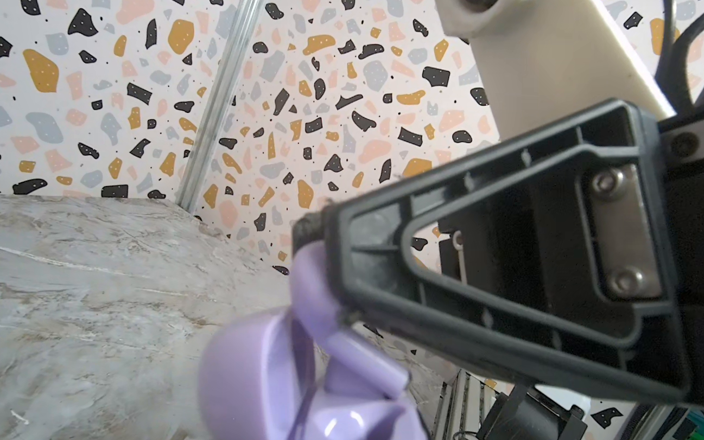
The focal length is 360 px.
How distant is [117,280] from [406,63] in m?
0.628

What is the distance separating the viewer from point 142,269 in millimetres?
549

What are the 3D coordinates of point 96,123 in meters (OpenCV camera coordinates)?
(-0.458, -0.160, 0.670)

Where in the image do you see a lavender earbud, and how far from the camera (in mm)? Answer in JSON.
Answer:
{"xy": [315, 290], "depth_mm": 68}

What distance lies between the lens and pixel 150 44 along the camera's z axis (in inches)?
27.35

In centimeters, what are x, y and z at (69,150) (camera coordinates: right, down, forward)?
(-49.1, -11.2, 65.0)

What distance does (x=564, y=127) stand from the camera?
83mm

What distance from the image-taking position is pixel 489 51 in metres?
0.132

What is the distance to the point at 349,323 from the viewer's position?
0.225 feet

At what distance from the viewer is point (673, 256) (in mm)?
86

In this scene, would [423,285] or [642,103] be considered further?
[642,103]

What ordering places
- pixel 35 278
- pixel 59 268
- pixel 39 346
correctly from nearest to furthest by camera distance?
pixel 39 346
pixel 35 278
pixel 59 268

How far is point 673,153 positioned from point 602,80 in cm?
2.9

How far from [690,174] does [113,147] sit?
836 millimetres

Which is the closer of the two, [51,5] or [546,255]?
[546,255]

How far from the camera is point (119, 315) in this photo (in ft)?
1.434

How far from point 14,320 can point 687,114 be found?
1.691 feet

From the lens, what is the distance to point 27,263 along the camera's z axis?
1.488 feet
